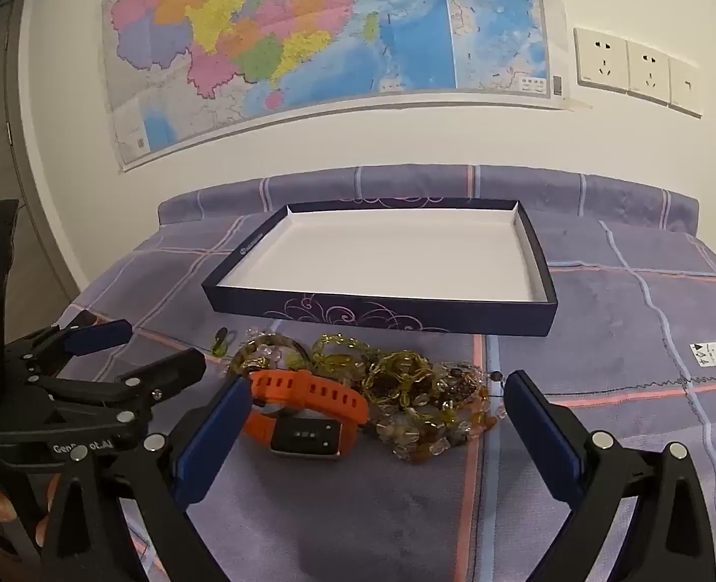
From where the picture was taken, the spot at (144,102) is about 48 centimetres away.
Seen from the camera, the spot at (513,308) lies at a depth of 19 centimetres.
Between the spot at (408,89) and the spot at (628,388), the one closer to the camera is the spot at (628,388).
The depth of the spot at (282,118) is 44 centimetres.
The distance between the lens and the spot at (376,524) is 12 centimetres.
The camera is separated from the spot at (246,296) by 26 centimetres.
